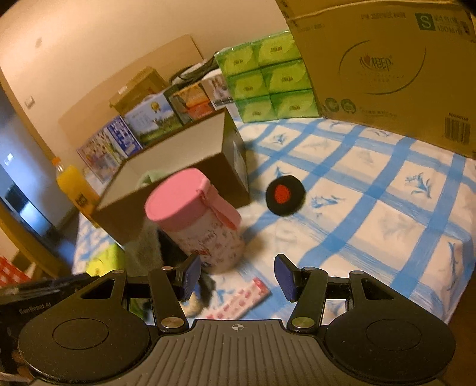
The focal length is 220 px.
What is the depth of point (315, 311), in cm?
6.2
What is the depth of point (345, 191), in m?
0.325
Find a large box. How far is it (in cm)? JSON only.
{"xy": [148, 82], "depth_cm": 136.4}
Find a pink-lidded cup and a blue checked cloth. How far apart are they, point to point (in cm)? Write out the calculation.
Pink-lidded cup: at (186, 205), depth: about 24.5 cm
Blue checked cloth: at (389, 208), depth: about 26.6 cm
Gap in the image plane: about 27.6 cm
Depth gap = 26.6 - 24.5 = 2.1 cm
Distance = sqrt(gap in the image plane^2 + depth gap^2) = sqrt(27.6^2 + 2.1^2) = 27.7 cm
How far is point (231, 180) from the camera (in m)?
0.369
